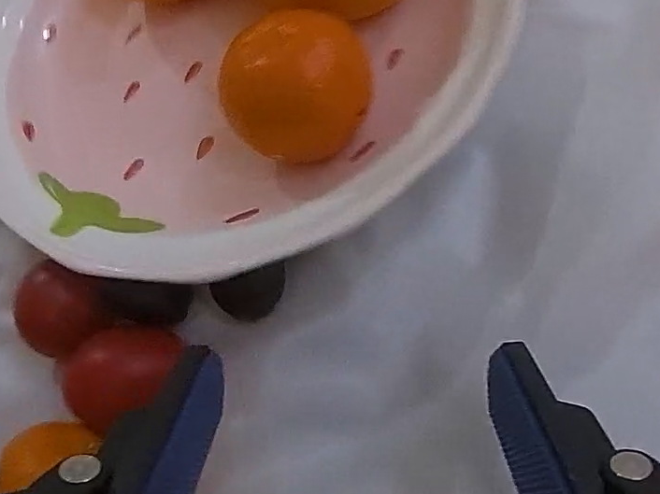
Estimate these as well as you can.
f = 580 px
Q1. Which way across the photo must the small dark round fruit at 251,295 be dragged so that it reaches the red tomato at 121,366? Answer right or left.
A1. Left.

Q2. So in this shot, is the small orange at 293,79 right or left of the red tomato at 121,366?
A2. Right.

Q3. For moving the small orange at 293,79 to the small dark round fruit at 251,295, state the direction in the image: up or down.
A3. Down.

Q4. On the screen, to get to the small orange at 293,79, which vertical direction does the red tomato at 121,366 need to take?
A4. Up.

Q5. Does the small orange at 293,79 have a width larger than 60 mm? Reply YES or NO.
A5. NO.

